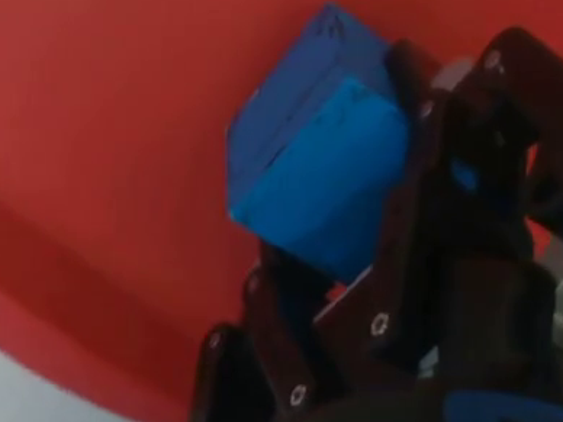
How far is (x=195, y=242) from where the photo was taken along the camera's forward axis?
326mm

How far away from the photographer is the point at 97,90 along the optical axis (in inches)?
11.34

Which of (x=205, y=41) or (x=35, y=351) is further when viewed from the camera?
(x=35, y=351)

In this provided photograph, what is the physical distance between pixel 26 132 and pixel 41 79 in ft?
0.067

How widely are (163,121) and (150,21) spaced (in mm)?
35

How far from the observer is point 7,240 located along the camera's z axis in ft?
0.998

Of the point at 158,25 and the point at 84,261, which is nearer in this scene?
the point at 158,25

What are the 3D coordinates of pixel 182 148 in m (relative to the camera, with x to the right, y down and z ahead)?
(-0.034, -0.021, 0.303)

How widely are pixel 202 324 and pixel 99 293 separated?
45 mm

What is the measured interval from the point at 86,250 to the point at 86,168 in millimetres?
34

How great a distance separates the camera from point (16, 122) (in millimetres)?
291

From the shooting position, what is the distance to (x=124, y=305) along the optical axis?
0.331 meters

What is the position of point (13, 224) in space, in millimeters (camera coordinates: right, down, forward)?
(-94, 5, 307)

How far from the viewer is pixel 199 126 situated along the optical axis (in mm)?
299

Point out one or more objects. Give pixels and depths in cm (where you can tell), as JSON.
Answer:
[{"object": "red tray", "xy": [58, 115], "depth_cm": 29.1}, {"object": "blue cube", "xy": [318, 164]}]

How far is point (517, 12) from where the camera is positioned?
29.0 cm

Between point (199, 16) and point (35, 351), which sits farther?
point (35, 351)

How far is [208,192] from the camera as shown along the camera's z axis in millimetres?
314
